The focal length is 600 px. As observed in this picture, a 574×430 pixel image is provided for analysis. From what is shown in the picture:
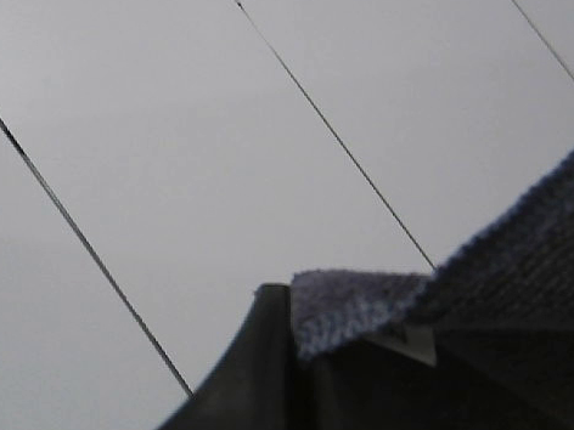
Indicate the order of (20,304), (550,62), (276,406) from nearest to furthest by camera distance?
(276,406)
(20,304)
(550,62)

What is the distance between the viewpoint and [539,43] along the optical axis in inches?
38.64

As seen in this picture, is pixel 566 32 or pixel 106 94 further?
pixel 566 32

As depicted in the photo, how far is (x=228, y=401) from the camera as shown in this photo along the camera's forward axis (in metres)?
0.078

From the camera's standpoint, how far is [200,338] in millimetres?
858

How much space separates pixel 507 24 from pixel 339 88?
31.5 centimetres

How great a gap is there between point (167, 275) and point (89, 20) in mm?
376

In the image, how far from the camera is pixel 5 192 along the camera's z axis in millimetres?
804

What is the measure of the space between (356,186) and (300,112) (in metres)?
0.140

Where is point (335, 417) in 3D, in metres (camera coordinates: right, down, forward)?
(0.006, 0.024, 0.075)

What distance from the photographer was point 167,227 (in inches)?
33.25

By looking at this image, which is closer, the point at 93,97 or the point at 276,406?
the point at 276,406

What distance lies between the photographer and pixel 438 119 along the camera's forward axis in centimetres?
93.2

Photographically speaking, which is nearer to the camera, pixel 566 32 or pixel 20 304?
pixel 20 304

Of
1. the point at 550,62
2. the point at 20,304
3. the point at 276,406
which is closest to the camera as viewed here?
the point at 276,406

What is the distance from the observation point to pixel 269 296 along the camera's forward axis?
0.363 feet

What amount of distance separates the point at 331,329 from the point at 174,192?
77.2 centimetres

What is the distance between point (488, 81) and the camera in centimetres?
95.5

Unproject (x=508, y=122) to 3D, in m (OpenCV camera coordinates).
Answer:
(0.357, -0.150, 0.958)

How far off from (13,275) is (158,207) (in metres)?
0.203

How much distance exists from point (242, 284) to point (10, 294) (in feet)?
0.997

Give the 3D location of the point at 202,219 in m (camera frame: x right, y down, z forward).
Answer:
(-0.120, 0.006, 0.855)

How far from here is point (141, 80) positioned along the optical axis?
0.844 metres
